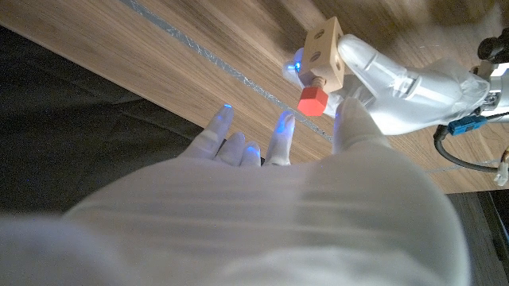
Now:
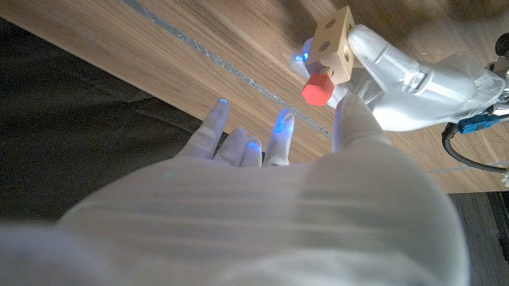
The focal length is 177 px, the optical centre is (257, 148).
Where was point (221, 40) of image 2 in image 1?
[214, 36]
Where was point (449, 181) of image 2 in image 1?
[445, 181]
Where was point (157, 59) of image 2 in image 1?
[146, 57]
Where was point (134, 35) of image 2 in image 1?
[122, 30]
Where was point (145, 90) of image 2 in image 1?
[134, 92]
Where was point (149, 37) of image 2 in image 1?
[137, 33]
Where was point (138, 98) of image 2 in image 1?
[126, 99]
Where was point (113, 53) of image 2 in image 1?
[99, 51]
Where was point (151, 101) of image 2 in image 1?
[140, 102]
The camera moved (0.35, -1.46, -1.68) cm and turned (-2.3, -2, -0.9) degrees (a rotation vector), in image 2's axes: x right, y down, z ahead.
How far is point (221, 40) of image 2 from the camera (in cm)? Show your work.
In image 1: (214, 36)
Lens distortion: small, but non-square pixels can throw off triangulation
Depth: about 32.2 cm
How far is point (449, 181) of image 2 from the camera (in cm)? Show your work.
In image 1: (445, 181)
Lens distortion: small
With the camera's turn undone = (445, 181) rotated by (2.3, 2, 0.9) degrees = (457, 178)
Parallax in x = 457 - 449 = 8 px, too small to triangulate
Depth: about 58.5 cm
